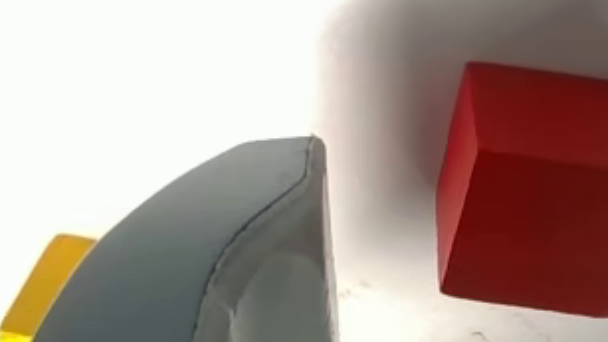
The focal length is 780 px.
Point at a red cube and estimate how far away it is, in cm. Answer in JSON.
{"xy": [555, 176], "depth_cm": 15.2}
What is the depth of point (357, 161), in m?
0.202
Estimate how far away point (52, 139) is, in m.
0.208
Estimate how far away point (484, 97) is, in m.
0.167
